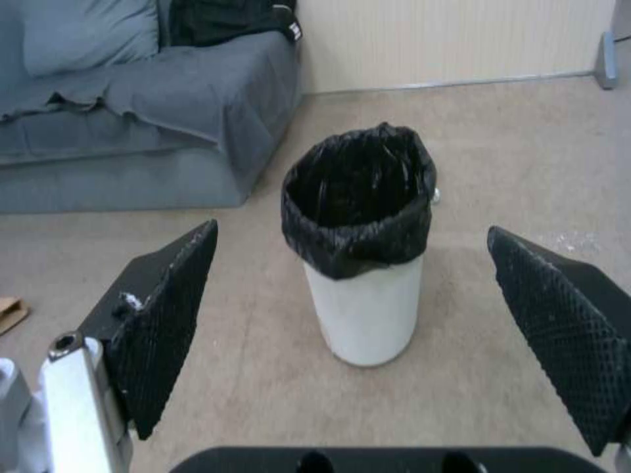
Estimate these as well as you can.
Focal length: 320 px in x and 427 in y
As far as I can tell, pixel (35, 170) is 45 inches from the camera.
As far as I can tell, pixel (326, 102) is 57 inches from the camera.
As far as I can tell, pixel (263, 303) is 29 inches from the camera.
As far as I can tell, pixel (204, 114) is 34 inches from the camera.
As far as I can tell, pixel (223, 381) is 25 inches from the camera.
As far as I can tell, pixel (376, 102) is 53 inches from the camera.
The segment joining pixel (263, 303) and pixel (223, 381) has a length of 6 inches.
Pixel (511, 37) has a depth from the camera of 48 inches.
